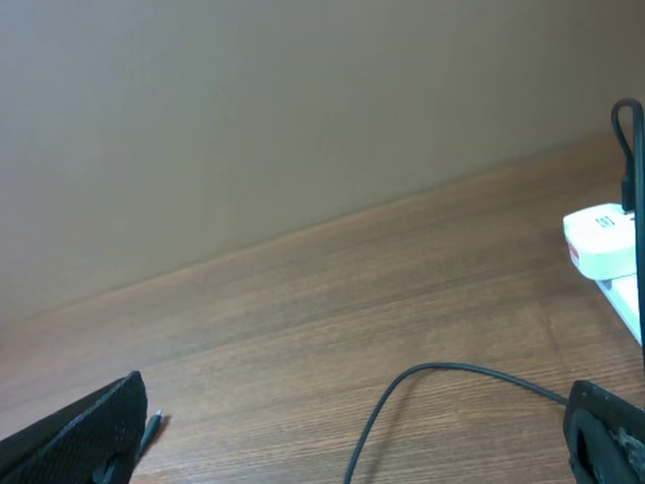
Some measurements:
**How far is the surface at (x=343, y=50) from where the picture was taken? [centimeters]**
52.8 cm

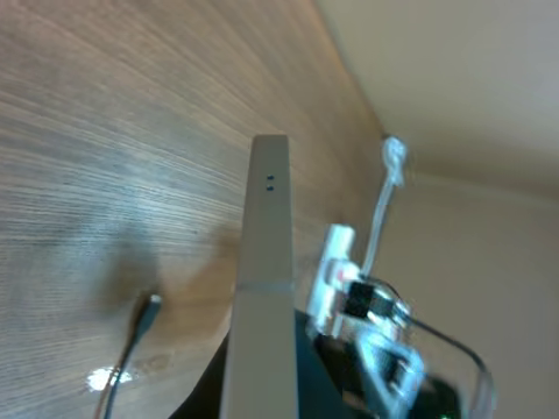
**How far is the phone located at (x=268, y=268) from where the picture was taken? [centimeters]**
8.5 cm

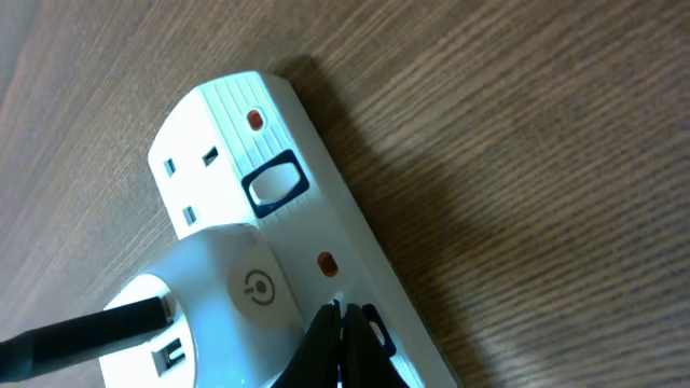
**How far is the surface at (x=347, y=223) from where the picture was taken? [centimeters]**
10.7 cm

